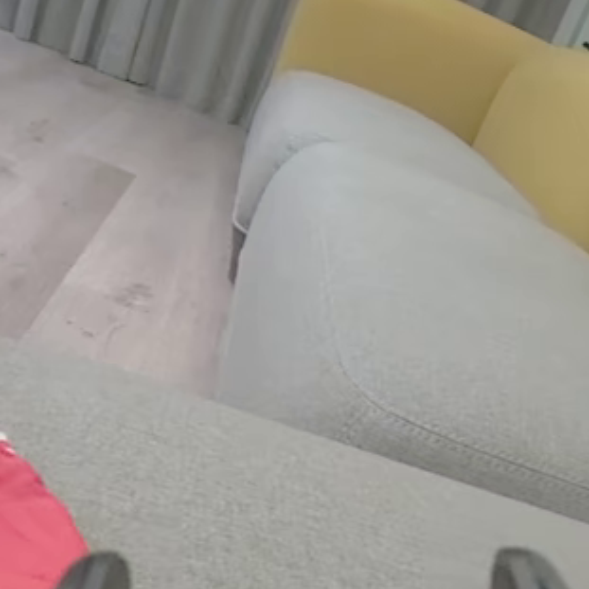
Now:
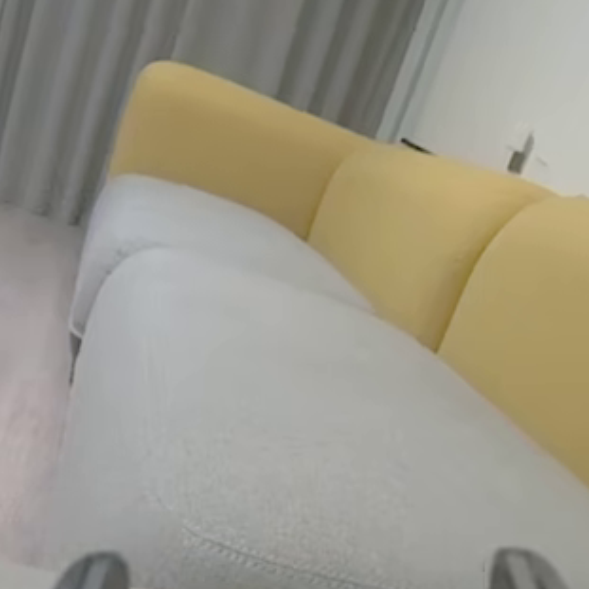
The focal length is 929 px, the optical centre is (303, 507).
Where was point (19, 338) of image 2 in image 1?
[182, 230]
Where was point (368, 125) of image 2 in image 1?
[546, 27]
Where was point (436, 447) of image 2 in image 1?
out of view
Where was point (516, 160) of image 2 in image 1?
out of view
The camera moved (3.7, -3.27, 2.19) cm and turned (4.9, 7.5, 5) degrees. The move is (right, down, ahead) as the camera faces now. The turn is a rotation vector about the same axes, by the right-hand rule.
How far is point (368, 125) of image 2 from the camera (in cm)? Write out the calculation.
Same point in image 1: (546, 27)
Lens distortion: small
Without the rotation = (546, 27) rotated by (-4.9, -7.5, -5) degrees = (376, 120)
Parallax in x = 376 - 368 = 8 px, too small to triangulate
Depth: about 353.9 cm
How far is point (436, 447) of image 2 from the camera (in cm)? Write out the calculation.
Same point in image 1: out of view, so can't triangulate
Depth: about 86.5 cm
